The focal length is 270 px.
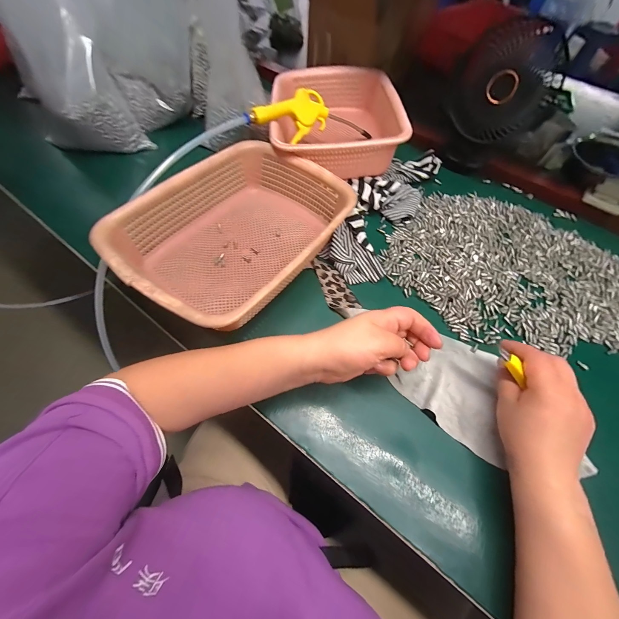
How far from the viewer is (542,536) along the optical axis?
0.229m

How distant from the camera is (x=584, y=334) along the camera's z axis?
37.7 cm

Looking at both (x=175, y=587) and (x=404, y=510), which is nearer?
(x=175, y=587)

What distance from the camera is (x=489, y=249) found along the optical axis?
17.26 inches

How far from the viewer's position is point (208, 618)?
16.8cm

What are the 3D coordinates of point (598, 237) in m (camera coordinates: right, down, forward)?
(0.506, -0.126, 0.481)

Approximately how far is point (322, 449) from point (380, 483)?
0.066 m

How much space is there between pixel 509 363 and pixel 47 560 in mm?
371

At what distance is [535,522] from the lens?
23.6cm

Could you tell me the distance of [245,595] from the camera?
0.188 m

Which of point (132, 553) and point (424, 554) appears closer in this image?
point (132, 553)

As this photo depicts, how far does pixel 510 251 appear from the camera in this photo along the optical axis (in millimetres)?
445

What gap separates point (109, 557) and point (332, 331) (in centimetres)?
20.9

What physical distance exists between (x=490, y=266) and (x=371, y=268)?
0.186 metres

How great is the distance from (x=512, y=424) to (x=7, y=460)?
1.316 feet

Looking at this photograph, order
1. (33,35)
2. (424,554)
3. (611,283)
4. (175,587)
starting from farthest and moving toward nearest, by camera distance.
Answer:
(611,283), (33,35), (424,554), (175,587)

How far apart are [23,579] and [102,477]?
62mm

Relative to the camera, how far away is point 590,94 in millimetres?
756

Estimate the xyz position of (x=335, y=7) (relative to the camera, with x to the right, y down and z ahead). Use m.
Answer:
(0.050, -0.588, 0.534)

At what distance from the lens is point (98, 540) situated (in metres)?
0.165

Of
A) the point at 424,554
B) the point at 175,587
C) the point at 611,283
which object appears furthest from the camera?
the point at 611,283

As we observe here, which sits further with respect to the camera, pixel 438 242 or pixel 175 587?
pixel 438 242

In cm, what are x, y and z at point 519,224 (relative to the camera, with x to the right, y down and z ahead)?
(36.3, -14.7, 47.5)
